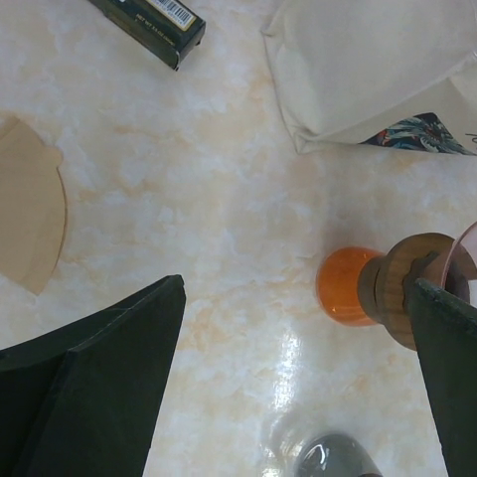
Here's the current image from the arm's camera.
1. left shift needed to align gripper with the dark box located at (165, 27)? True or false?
true
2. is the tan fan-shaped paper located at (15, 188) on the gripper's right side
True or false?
false
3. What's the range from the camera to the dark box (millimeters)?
about 356 mm
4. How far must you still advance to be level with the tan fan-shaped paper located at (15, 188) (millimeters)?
about 168 mm
